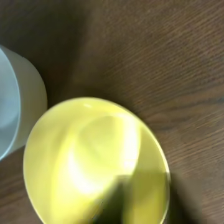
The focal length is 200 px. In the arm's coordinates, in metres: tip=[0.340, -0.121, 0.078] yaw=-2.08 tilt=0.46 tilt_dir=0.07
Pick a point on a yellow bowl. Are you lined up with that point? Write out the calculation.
Yellow bowl: pixel (87, 162)
Going straight down, the gripper lands at: (166, 146)
Gap right in the image ≈ -0.071 m
Gap up in the image ≈ -0.017 m
Image right, in the arm's axes = (cos(yaw), sin(yaw)) = (cos(-2.08), sin(-2.08)) = (-0.487, -0.873)
Image up, in the arm's axes = (-sin(yaw), cos(yaw)) = (0.873, -0.487)
Move = gap right × image right + gap up × image up = -0.071 × (-0.487, -0.873) + (-0.017) × (0.873, -0.487) = (0.020, 0.070) m
New position = tip + move = (0.340, -0.121) + (0.020, 0.070) = (0.360, -0.051) m
Length of the move = √(0.020² + 0.070²) = 0.073 m
Lined up (within 0.02 m)? 0.073 ≥ 0.02, so no
